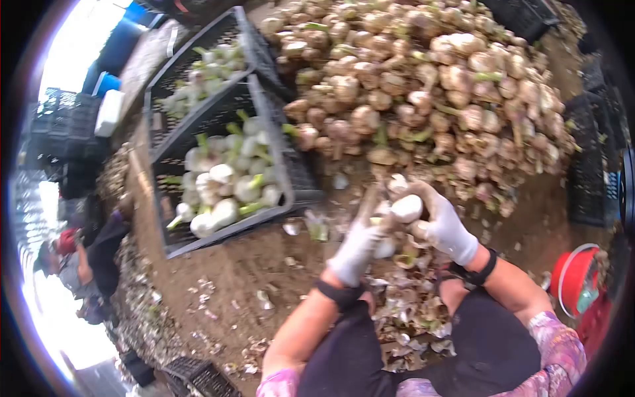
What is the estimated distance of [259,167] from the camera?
49.1cm

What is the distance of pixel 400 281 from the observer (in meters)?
0.455

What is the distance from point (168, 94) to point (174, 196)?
371 mm

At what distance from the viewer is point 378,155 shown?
413 mm

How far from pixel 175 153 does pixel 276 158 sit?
38.0 cm

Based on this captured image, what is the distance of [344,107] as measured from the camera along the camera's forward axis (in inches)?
15.99

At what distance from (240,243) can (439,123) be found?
63.5cm

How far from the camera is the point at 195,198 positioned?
1.634 ft

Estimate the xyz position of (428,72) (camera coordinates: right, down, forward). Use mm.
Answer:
(199, -237, 305)

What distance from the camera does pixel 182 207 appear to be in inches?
18.53

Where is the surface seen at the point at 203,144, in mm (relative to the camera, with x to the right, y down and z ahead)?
(-302, -123, 427)

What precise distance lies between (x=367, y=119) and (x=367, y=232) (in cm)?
22.6

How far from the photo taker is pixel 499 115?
27.6cm

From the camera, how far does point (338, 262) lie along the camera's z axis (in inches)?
11.26

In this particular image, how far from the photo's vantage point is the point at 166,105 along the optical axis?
0.489 meters

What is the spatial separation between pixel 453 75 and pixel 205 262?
3.008ft

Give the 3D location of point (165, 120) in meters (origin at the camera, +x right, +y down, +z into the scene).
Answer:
(-0.581, -0.267, 0.531)

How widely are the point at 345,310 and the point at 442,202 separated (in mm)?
245
